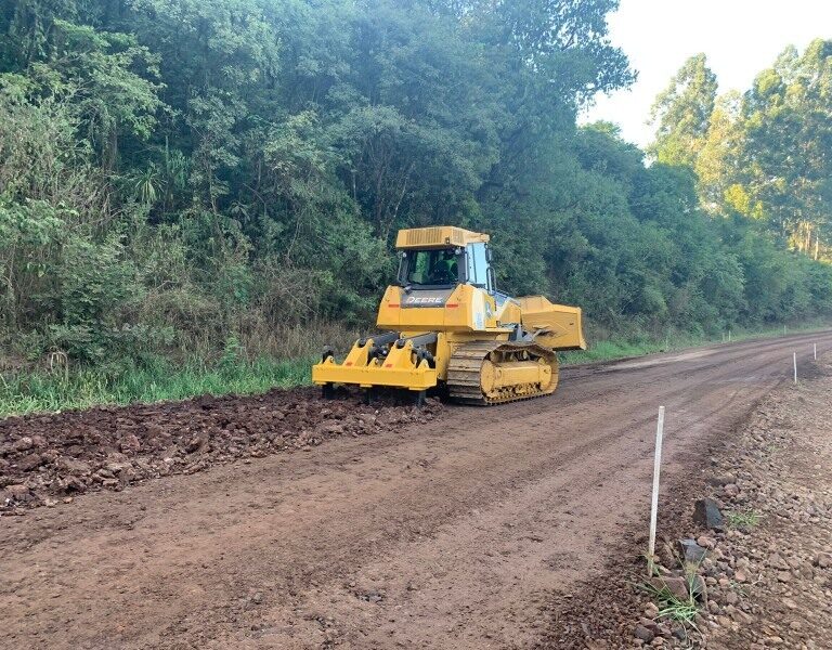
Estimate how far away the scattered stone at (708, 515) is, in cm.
505.5
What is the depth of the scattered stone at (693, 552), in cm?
419.1
